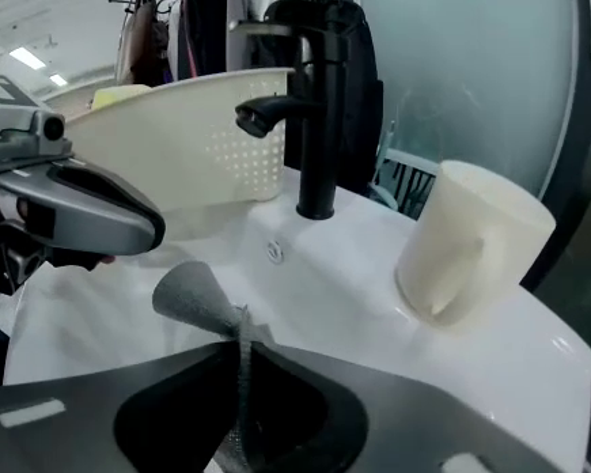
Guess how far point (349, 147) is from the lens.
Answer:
From the lens, point (349, 147) is about 41.7 cm away.
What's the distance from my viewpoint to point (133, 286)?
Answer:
In camera coordinates, point (133, 286) has a depth of 26.2 cm.
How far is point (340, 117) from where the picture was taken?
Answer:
From where the picture was taken, point (340, 117) is about 17.9 cm away.
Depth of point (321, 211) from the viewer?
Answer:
Point (321, 211) appears at a camera distance of 23.3 cm.
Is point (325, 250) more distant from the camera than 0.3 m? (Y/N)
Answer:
N
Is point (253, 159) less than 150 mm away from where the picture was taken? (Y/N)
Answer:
N
